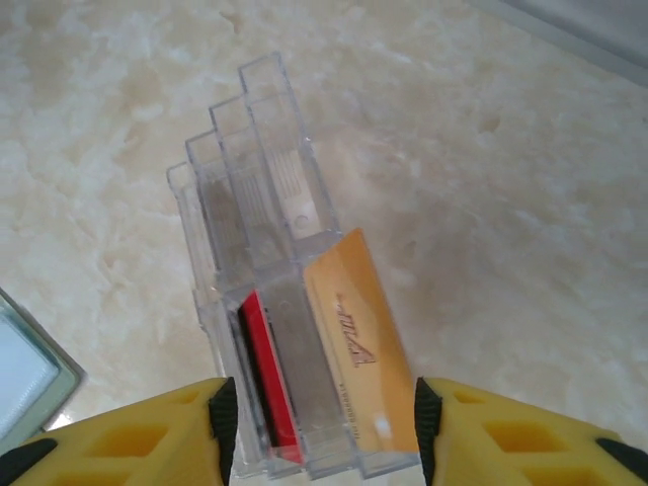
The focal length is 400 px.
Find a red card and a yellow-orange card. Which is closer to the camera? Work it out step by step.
Red card: pixel (265, 375), depth ≈ 19.6 cm
Yellow-orange card: pixel (359, 339), depth ≈ 16.8 cm
Compare the depths: 16.8 < 19.6
Closer to the camera: yellow-orange card
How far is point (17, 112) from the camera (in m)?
0.332
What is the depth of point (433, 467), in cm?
8.0
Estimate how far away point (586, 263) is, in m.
0.255
